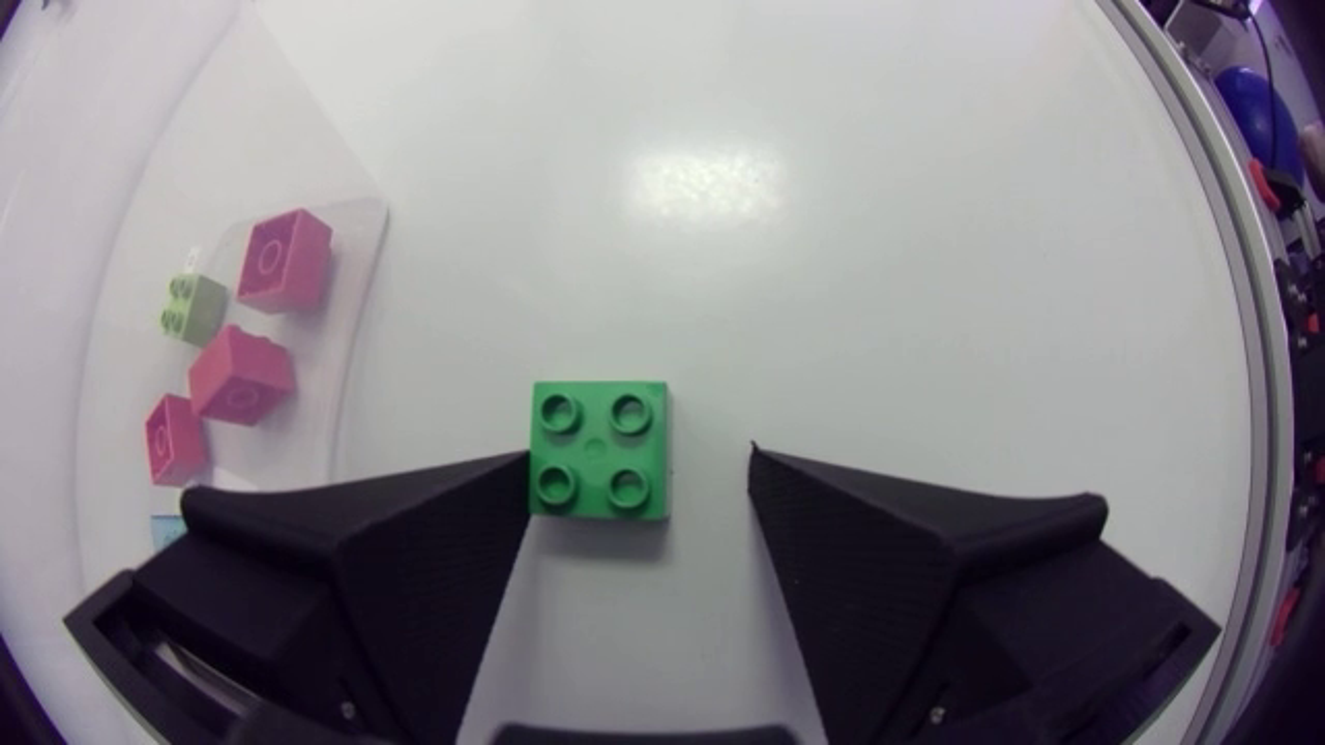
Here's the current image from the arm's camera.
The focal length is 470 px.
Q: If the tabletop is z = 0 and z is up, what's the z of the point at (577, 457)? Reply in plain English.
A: The point at (577, 457) is 19 mm above the tabletop.
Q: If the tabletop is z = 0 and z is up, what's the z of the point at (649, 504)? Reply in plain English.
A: The point at (649, 504) is 17 mm above the tabletop.
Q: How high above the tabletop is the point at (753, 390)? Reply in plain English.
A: The point at (753, 390) is 0 mm above the tabletop.
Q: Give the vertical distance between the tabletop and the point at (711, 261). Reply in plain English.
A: Measured up from the tabletop, the point at (711, 261) is at 0 mm.
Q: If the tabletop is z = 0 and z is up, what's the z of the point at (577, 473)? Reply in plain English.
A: Measured up from the tabletop, the point at (577, 473) is at 19 mm.
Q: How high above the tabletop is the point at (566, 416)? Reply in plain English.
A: Relative to the tabletop, the height of the point at (566, 416) is 19 mm.
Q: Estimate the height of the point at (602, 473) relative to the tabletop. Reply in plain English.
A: Relative to the tabletop, the height of the point at (602, 473) is 18 mm.
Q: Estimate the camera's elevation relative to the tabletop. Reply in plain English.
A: The camera is 122 mm above the tabletop.
